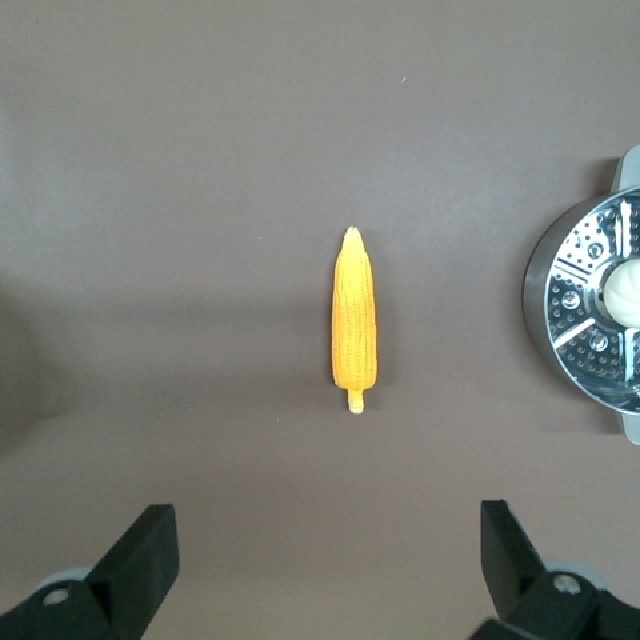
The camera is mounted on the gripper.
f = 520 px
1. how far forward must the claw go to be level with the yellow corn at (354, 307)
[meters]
about 0.399 m
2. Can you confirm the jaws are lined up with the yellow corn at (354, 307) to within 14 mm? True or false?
false
